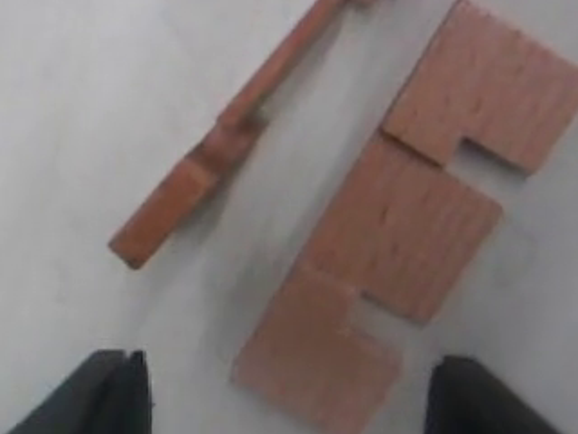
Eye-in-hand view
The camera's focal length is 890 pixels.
depth from camera for pixel (x=447, y=143)
[m]
0.142

what is distance of pixel (x=4, y=69) to the camera
[m]
0.151

If I drew a straight line from pixel (x=486, y=183) to pixel (x=302, y=413), how long would it be, in m?
0.051

camera to pixel (x=333, y=84) distance pls
[m]
0.146

Taking 0.19 m as the threshold, is pixel (x=275, y=179) beyond it from the camera?
no

